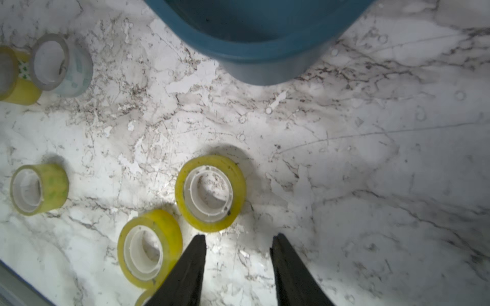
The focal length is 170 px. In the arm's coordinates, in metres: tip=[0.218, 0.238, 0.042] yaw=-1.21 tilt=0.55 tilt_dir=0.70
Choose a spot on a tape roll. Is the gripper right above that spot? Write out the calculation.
Tape roll: at (210, 215)
Going straight down, the gripper lands at: (249, 225)
Offset right in the image ≈ -0.027 m
Offset up in the image ≈ 0.008 m
Image right, in the arm's axes = (cos(yaw), sin(yaw)) = (cos(-1.21), sin(-1.21)) = (0.353, -0.936)
Image up, in the arm's axes = (-sin(yaw), cos(yaw)) = (0.936, 0.353)
Move = offset right × image right + offset up × image up = -0.027 × (0.353, -0.936) + 0.008 × (0.936, 0.353) = (-0.002, 0.028) m
New position = tip + move = (0.218, 0.238) + (-0.002, 0.028) = (0.216, 0.266) m
Length of the move = √((-0.002)² + 0.028²) = 0.028 m
Lined up (within 0.02 m)? 0.028 ≥ 0.02, so no
